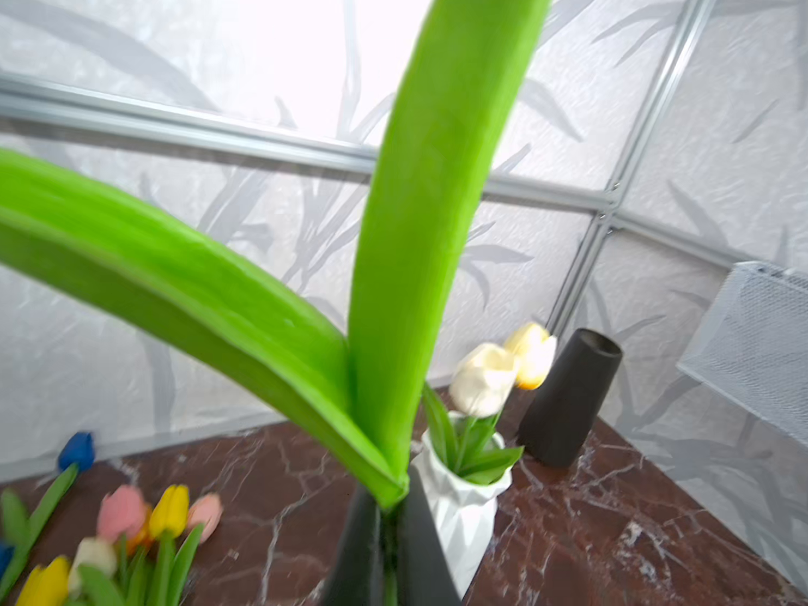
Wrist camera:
Q: If this camera image were flipped horizontally once, which side of the yellow tulip at (169, 516) would the dark cone-shaped vase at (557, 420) be on: right or left?
A. left
B. right
A: A
Q: Turn the photo upside down with a half-turn. Is the dark cone-shaped vase then to the right or left of the yellow tulip at (169, 516)?
A. right
B. left
A: B
Q: After turning the picture upside down, would the white tulip at (485, 377) end up nearer the top edge than the yellow tulip at (169, 516)?
A. no
B. yes
A: A
Q: After exchanging the positions of the white tulip at (485, 377) and the dark cone-shaped vase, would the camera see the dark cone-shaped vase as the nearer of the two?
A. no
B. yes
A: B
Q: If the rule is 'grab the dark cone-shaped vase unless it is farther from the camera than the yellow tulip at (169, 516)', should the dark cone-shaped vase be grabbed?
A. yes
B. no
A: B
